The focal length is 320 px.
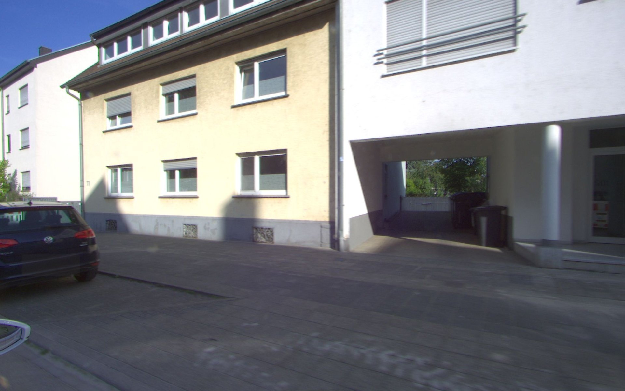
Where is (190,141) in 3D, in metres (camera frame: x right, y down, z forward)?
(-4.23, -2.00, 11.08)

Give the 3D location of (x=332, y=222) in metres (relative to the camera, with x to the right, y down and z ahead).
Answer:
(0.52, 0.54, 8.39)

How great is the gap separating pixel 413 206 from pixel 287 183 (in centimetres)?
2417

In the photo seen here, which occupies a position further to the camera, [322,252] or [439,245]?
[439,245]

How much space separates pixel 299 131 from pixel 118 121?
9.24 metres

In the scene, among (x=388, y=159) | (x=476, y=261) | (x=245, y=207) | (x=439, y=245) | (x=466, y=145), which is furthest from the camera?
(x=388, y=159)

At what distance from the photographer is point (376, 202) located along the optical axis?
38.2 ft

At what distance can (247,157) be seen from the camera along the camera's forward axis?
10042mm

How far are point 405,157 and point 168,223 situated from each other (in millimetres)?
9214

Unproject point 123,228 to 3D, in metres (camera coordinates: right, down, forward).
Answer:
(-7.81, 1.08, 13.21)

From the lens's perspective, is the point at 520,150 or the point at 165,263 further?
the point at 520,150

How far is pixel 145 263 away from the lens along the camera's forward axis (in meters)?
6.92

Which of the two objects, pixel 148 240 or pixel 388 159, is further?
pixel 388 159

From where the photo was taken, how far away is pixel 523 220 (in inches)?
305

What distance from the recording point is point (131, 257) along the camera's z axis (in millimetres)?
7768

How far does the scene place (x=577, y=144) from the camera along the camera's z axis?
751 cm

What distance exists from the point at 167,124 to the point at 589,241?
1302cm

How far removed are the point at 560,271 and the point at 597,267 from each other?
1.74 ft

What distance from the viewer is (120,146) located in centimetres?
1319

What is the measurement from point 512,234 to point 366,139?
4.41m

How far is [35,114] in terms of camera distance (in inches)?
820

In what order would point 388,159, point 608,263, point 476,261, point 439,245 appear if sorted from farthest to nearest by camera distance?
point 388,159, point 439,245, point 476,261, point 608,263

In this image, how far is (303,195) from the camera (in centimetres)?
882
